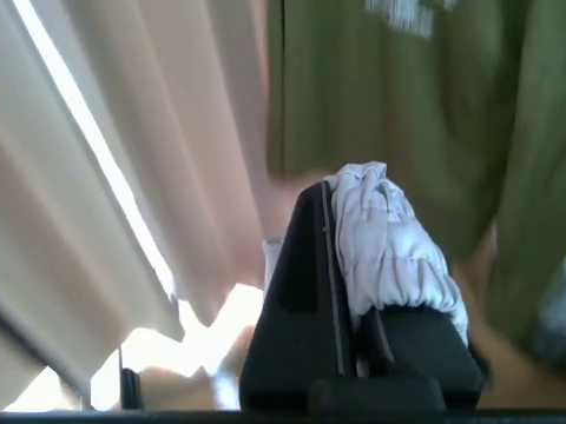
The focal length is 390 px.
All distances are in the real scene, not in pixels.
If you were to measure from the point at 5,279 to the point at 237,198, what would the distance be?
39.6 centimetres

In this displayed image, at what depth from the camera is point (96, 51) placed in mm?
465

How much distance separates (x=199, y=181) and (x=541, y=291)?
1.834ft

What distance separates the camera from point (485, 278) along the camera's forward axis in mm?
536

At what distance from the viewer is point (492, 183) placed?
463 millimetres

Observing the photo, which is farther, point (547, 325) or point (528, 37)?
point (547, 325)

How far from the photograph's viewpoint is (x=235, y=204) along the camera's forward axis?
743 mm

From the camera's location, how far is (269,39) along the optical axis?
58.8 cm

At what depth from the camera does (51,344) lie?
0.776 m

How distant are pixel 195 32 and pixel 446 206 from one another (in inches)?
16.10

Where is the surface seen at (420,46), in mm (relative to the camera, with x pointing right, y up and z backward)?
(149, 181, -409)

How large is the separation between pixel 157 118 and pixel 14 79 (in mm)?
176

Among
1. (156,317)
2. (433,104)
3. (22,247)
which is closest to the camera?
(433,104)

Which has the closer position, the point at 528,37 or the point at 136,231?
the point at 528,37

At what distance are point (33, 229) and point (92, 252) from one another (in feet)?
0.339

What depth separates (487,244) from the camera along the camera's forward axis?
0.508 meters

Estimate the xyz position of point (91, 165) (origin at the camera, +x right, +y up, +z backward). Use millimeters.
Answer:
(-272, 66, -560)

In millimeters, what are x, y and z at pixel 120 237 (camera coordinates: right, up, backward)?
(-277, -43, -672)

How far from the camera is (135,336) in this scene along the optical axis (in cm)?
94.0

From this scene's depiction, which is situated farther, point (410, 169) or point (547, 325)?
point (547, 325)

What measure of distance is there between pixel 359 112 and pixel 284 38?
14.8 cm

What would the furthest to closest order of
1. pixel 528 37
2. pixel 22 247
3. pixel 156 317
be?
pixel 156 317
pixel 22 247
pixel 528 37

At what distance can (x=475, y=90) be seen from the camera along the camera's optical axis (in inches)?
15.49
